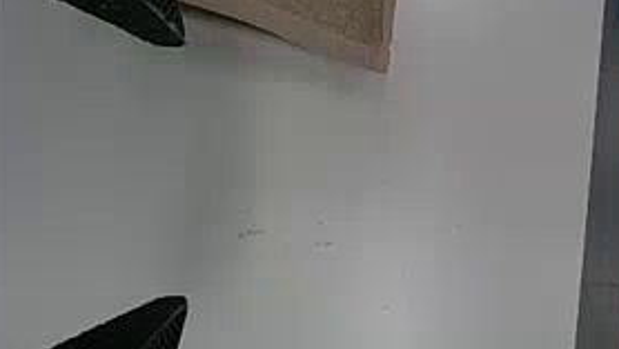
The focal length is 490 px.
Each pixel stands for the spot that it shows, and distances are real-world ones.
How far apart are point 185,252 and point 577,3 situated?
403 millimetres

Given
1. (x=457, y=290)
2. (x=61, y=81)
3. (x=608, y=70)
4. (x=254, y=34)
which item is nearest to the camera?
(x=61, y=81)

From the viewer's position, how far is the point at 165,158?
0.889 feet

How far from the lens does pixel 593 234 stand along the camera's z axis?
172.9 centimetres

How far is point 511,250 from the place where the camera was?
1.260ft

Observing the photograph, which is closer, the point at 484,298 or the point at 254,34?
the point at 254,34

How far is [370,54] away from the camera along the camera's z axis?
0.321 metres

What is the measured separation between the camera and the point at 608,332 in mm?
1772

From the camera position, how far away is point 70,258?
0.829ft

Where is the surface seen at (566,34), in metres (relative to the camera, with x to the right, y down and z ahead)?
(0.236, -0.129, 0.412)

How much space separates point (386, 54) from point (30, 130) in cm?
20.8

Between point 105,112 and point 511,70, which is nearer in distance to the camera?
point 105,112

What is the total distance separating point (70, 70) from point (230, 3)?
0.089m

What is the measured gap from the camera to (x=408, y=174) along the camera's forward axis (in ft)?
1.114

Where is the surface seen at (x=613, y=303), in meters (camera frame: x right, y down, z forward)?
(1.217, 0.522, 1.785)

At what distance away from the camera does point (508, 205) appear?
1.256 feet

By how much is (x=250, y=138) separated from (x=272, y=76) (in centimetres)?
4.0

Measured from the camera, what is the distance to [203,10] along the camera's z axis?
27.9 cm

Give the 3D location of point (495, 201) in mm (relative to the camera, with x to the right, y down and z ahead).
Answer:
(151, 22, 376)

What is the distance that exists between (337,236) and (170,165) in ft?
0.366

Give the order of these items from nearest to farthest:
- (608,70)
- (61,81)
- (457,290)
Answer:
(61,81) < (457,290) < (608,70)

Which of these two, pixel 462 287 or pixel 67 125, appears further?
pixel 462 287

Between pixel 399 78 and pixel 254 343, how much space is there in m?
0.197
